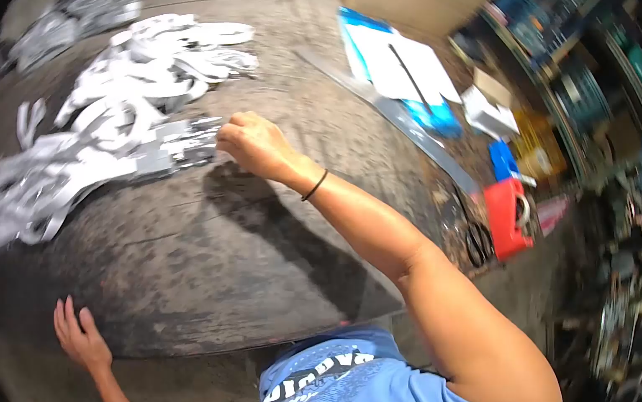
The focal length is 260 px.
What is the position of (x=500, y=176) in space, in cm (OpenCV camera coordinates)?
(56.1, -8.1, 65.5)

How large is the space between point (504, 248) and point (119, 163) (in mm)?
897

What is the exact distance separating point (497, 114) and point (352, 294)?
2.634ft

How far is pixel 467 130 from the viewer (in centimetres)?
72.0

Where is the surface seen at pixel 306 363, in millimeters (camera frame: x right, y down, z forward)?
(-18, 250, 340)

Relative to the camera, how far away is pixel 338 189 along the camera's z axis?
34.4 cm

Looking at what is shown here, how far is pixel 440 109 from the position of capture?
0.689m

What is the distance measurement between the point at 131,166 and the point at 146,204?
0.251ft

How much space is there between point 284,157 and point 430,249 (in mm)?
229

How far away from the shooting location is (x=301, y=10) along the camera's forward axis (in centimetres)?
68.0

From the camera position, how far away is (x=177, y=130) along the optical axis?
0.428 meters

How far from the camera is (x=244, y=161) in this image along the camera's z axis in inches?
13.83

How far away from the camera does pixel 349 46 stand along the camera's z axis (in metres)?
0.654

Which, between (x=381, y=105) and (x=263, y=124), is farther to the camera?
(x=381, y=105)

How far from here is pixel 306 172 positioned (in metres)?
0.350

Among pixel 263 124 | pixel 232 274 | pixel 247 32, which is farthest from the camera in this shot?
pixel 247 32

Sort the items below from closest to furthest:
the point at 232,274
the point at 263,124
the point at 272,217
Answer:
the point at 263,124, the point at 232,274, the point at 272,217

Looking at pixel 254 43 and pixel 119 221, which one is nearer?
pixel 119 221

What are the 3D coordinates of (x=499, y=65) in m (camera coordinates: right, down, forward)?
(1.044, -0.784, 1.060)

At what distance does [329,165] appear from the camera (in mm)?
525

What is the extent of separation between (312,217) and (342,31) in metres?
0.596

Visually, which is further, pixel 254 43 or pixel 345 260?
pixel 254 43

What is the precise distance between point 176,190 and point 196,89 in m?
0.221
